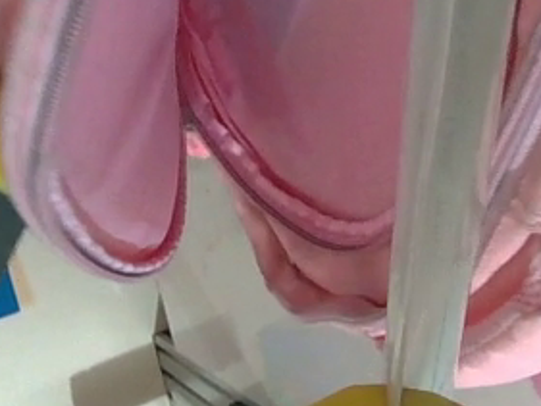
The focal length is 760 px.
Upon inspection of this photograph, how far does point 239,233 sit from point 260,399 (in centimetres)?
16.0

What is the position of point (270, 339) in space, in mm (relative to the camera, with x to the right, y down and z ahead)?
(2, 107, 607)

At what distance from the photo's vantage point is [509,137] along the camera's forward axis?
20.0 cm

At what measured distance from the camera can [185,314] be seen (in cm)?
78.4

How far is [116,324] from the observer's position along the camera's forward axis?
89.6 cm

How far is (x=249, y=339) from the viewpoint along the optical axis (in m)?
0.65

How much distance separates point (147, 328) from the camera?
914mm

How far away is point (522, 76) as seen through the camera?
0.19m

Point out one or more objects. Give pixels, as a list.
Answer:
- open backpack (291, 41)

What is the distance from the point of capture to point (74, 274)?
0.87 m

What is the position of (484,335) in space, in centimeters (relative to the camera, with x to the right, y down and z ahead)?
(7.1, 4.4, 24.6)

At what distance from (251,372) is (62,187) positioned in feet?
1.54

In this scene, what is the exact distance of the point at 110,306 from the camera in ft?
2.93
